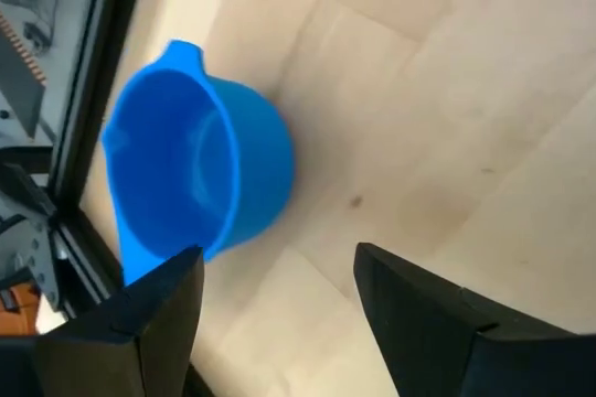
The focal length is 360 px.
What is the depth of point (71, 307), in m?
0.275
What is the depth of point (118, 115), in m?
0.151
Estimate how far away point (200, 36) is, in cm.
18.4
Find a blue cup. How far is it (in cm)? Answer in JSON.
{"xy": [198, 165], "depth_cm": 18.1}
